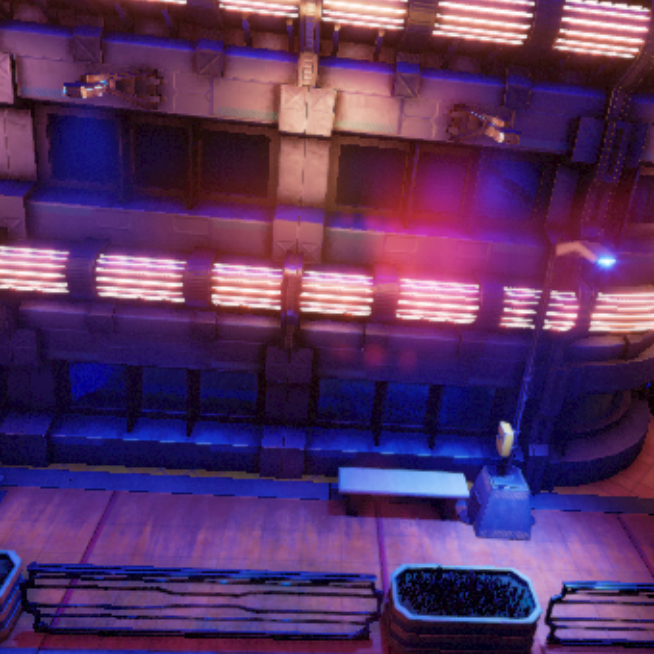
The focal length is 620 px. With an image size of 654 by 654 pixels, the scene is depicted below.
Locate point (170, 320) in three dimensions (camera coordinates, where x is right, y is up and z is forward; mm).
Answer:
(-2837, 179, 11592)

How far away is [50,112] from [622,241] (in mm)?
10530

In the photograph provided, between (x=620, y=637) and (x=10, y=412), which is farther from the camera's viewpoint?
(x=10, y=412)

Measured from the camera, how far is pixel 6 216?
10.6m

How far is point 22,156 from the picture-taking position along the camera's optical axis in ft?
35.2

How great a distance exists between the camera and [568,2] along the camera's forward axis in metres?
8.46

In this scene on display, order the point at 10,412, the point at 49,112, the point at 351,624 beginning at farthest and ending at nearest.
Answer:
the point at 10,412 → the point at 49,112 → the point at 351,624

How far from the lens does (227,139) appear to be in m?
10.9

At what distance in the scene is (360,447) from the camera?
13.0m

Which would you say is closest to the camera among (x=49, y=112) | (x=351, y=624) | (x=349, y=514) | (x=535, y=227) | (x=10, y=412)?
(x=351, y=624)

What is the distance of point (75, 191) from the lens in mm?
11015

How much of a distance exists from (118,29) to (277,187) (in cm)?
350

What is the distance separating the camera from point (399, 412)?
13302 mm

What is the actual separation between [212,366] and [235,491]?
2545 millimetres

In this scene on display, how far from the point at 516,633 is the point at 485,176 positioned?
7539 mm

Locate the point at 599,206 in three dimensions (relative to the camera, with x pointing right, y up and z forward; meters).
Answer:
(4.84, 2.16, 10.44)

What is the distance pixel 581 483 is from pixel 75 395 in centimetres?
1086

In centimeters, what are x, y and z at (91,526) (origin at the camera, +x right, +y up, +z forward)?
(-410, -345, 1155)

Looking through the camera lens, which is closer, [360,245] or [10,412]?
[360,245]

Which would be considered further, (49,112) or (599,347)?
(599,347)

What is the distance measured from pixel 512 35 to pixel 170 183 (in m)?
6.37

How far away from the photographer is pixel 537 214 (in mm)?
11187

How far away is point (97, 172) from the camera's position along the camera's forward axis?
11.1 metres
